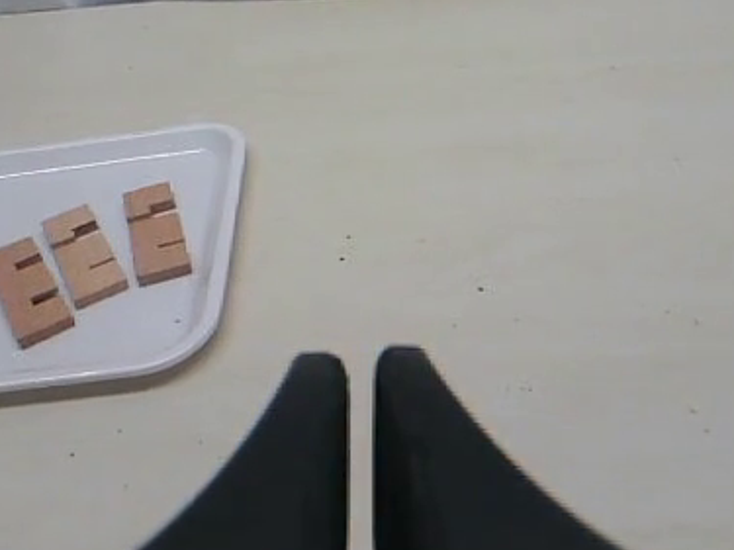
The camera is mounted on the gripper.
Query: 60 cm — is the spot at pixel (132,398) closer than that to the camera? Reply YES or NO.
Result: YES
Query: What's the camera depth reading for the spot at pixel (126,257)? Roughly is fine.
Result: 47 cm
Query: Estimate the real-world distance between the spot at pixel (713,537) and the spot at pixel (500,388). Roughly is fine.
Result: 9 cm
Query: How much distance separates the camera from the spot at pixel (44,210)? Roughly is fine.
Result: 51 cm
Query: Taking 20 cm as the threshold, is the spot at pixel (713,537) beyond it from the camera? Reply YES or NO.
Result: YES
Query: How far are the spot at pixel (132,294) and the spot at pixel (169,114) from each other? Roughly is fine.
Result: 17 cm
